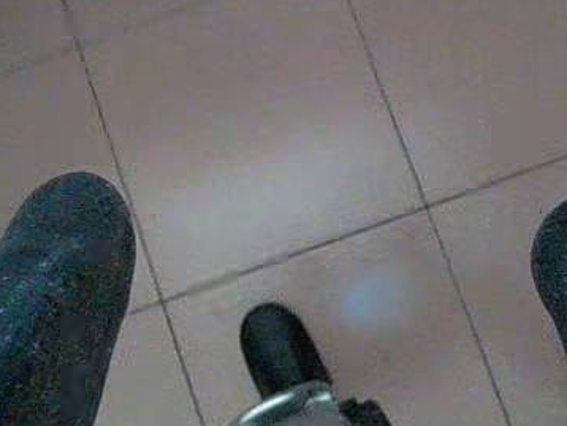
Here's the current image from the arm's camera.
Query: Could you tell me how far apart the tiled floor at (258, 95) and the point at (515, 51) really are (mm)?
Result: My estimate is 275mm.
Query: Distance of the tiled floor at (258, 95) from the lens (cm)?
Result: Its depth is about 67.5cm.
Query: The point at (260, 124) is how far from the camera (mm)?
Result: Somewhere near 673mm.
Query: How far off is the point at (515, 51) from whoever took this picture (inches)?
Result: Looks like 26.3in.
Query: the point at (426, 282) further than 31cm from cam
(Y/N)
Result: Y
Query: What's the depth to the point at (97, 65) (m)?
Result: Approximately 0.685m.
